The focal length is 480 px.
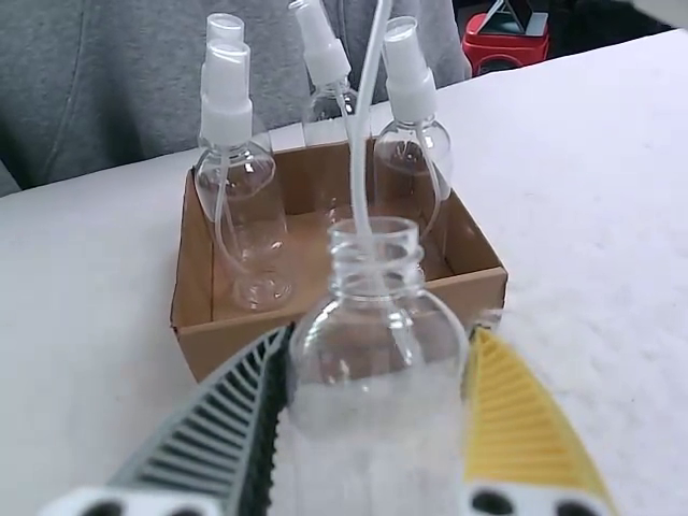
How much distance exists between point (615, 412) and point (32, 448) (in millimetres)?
322

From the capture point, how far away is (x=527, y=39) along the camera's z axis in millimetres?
1218

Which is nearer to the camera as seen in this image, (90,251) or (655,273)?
(655,273)

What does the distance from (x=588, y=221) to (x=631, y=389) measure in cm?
14.2

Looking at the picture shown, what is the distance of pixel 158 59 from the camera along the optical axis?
0.434m

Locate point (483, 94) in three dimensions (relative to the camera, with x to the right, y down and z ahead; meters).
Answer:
(0.151, -0.177, 0.533)

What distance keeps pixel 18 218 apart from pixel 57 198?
0.038 metres

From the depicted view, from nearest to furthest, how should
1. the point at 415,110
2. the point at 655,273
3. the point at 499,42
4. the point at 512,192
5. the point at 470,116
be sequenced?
the point at 415,110, the point at 655,273, the point at 512,192, the point at 470,116, the point at 499,42

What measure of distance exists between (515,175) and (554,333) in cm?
17.1

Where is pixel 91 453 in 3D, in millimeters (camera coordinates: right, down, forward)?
(-144, 112, 276)

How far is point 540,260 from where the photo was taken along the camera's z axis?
33.0cm

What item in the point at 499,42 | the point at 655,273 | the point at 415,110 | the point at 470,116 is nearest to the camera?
the point at 415,110

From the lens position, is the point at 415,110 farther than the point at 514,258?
No

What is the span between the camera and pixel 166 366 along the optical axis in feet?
1.041

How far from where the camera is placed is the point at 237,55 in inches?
8.75

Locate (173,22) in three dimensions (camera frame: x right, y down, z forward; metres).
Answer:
(-0.147, -0.200, 0.417)

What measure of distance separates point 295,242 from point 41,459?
208 mm

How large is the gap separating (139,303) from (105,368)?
0.184 ft

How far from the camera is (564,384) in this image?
25.8cm

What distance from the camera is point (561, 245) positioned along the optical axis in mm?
339

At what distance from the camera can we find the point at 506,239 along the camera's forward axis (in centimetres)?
35.1

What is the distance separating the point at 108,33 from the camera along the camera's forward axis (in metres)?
0.411

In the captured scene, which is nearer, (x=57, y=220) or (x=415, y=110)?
(x=415, y=110)
